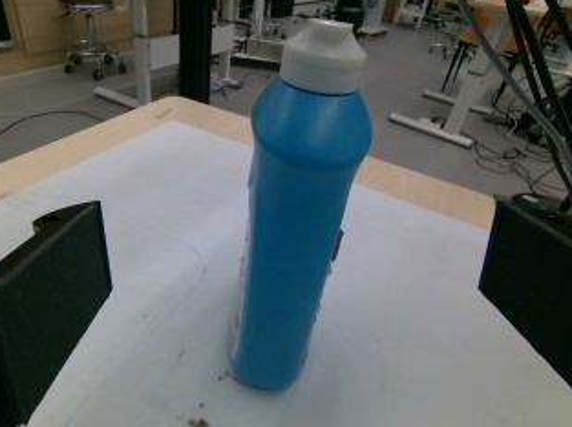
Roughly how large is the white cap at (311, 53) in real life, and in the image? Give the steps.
Real size: about 3.1 cm
Edges: (283, 49), (362, 62)
Apparent size = sqrt((362 - 283)^2 + (62 - 49)^2) = 80 px
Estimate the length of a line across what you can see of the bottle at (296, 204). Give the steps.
Real size: about 4.1 cm
Edges: (249, 200), (344, 209)
Apparent size = sqrt((344 - 249)^2 + (209 - 200)^2) = 95 px
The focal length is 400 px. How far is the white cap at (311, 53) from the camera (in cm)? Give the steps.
Depth = focal length * real size / apparent size = 400 * 3.1 / 80 = 15.5 cm
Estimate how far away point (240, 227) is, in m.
0.362
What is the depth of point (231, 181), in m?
0.424
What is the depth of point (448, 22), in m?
4.352
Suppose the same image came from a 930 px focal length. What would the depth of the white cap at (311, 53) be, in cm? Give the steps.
Depth = focal length * real size / apparent size = 930 * 3.1 / 80 = 36.0 cm
